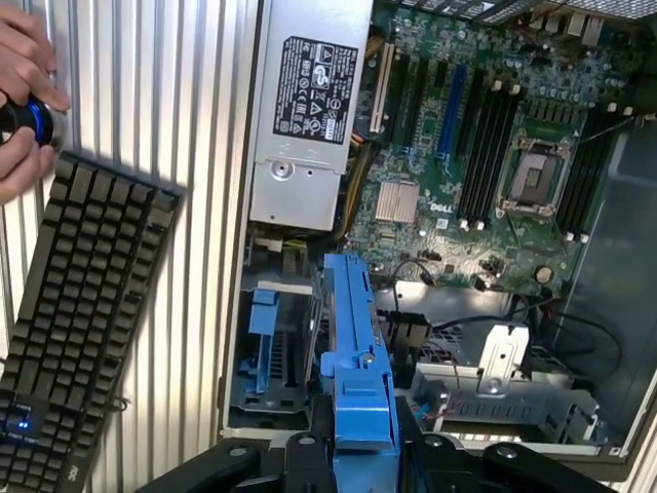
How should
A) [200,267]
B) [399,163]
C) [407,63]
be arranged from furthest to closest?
[200,267] → [399,163] → [407,63]

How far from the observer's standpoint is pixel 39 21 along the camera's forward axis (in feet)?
1.30

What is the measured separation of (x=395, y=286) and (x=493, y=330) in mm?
124

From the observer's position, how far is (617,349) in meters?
0.44

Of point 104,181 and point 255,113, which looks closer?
point 255,113

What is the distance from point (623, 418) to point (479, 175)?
301mm

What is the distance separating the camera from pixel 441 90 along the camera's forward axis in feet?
1.42

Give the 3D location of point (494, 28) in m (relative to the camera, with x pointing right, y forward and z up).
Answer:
(0.176, 0.422, 0.235)

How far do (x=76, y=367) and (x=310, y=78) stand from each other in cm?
43.6

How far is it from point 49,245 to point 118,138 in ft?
0.45

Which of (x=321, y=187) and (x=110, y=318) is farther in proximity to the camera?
(x=110, y=318)

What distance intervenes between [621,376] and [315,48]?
1.482 feet

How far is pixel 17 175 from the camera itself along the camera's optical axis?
40.7cm

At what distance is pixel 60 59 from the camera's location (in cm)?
41.5

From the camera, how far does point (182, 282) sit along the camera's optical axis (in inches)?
19.52

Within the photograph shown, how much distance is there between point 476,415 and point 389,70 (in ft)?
1.29

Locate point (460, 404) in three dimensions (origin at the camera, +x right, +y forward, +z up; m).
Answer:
(0.150, 0.454, -0.173)

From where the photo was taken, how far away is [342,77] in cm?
28.0

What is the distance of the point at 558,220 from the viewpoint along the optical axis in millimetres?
488

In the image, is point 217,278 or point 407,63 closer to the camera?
point 407,63

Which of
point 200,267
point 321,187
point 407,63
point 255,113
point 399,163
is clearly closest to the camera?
point 255,113

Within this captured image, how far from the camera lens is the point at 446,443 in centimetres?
9.8

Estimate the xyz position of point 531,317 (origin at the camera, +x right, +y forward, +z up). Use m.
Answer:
(0.272, 0.536, -0.089)
